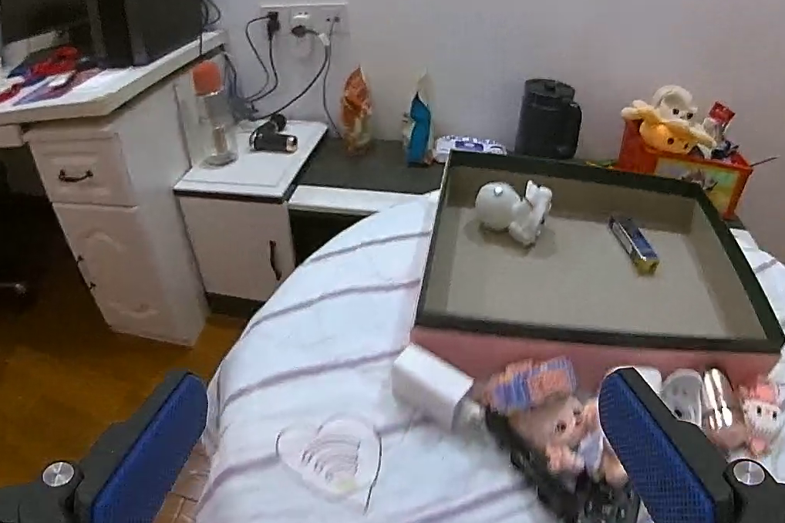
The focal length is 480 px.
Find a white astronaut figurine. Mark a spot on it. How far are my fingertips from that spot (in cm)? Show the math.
Where the fingertips would meet: at (398, 358), depth: about 13.1 cm
White astronaut figurine: at (502, 210), depth: about 42.8 cm
Ahead = object depth - fingertip depth = 42.8 - 13.1 = 29.7 cm
Right of the fingertips: about 9.5 cm
Down from the fingertips: about -5.7 cm
Distance = sqrt(ahead^2 + right^2 + down^2) = sqrt(29.7^2 + 9.5^2 + (-5.7)^2) = 31.7 cm
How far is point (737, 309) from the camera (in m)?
0.333
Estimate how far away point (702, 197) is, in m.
0.428
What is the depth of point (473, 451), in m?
0.272
